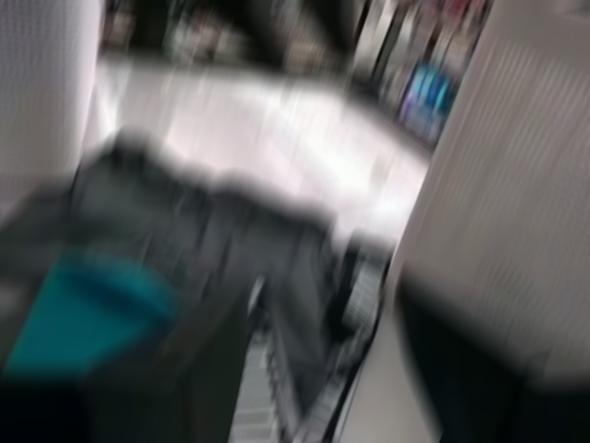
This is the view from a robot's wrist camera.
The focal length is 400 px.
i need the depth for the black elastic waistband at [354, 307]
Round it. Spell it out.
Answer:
Eleven inches.
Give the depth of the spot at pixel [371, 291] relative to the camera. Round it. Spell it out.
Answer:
Twelve inches.
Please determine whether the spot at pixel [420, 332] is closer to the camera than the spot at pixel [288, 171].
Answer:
Yes.
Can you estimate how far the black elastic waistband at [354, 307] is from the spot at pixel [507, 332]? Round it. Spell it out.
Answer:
Nine inches.
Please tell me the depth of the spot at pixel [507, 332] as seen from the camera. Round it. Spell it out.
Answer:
Three inches.
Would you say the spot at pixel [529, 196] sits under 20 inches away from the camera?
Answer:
Yes.
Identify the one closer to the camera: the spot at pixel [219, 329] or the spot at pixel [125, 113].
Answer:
The spot at pixel [219, 329].
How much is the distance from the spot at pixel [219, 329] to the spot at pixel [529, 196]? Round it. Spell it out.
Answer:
Eight inches.
